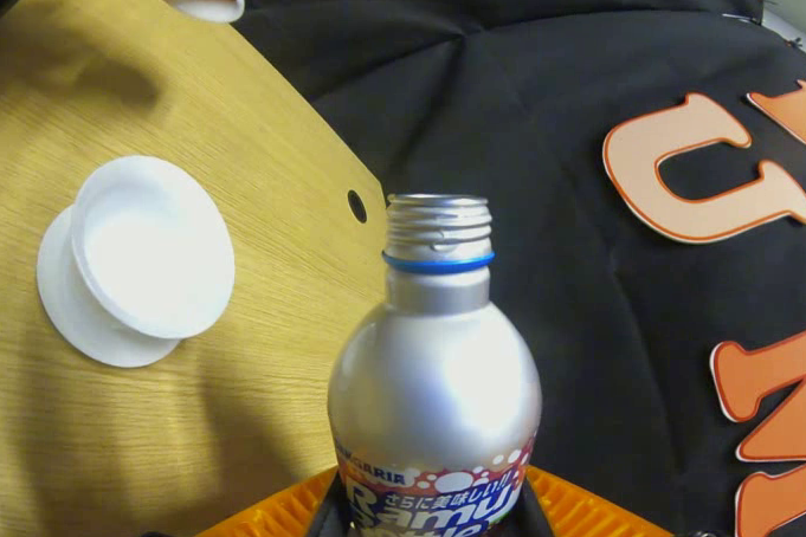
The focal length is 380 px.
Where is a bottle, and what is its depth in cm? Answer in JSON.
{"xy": [437, 377], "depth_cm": 8.5}
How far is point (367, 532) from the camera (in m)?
0.107
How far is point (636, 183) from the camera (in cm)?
43.0
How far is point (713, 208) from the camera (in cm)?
39.0
